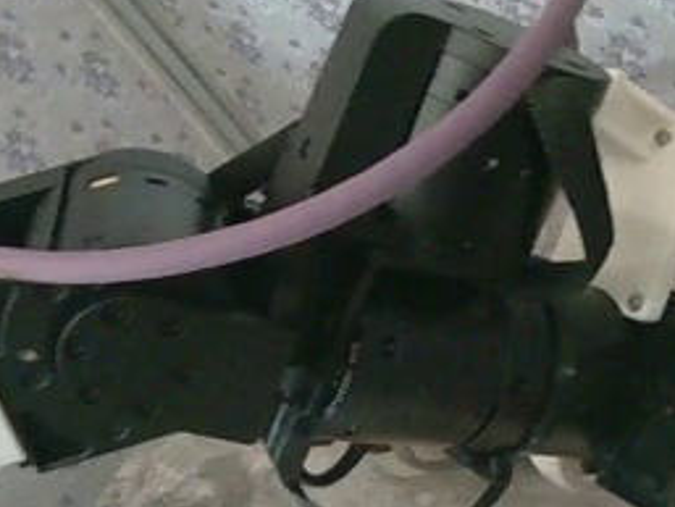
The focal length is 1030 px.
Tell me if the surface at <558, 363> is beyond 50 centimetres from the camera. Reply YES or NO. NO
Give me the range from the camera to the surface at <295, 195>. 26.6 centimetres.
How far back from the lens is the surface at <531, 6>? Roughly 78.7 centimetres from the viewpoint.
Distance from camera to the surface at <214, 56> minus distance to the surface at <64, 235>: what is it? Roughly 75.6 centimetres farther from the camera.
From the camera's point of view, is the surface at <190, 27> or the surface at <634, 185> farther away? My answer is the surface at <190, 27>.
